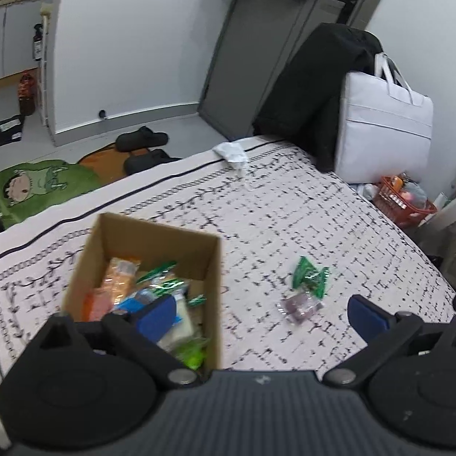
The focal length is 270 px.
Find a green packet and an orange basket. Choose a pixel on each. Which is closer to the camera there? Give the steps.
Green packet: pixel (306, 276), depth ≈ 41.0 cm
Orange basket: pixel (388, 200), depth ≈ 65.3 cm
Compare the depths: 41.0 < 65.3
Closer: green packet
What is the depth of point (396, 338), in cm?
7.6
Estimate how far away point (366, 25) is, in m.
0.803
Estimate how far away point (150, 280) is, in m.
0.324
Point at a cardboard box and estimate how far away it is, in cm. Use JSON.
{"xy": [116, 235], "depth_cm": 30.7}
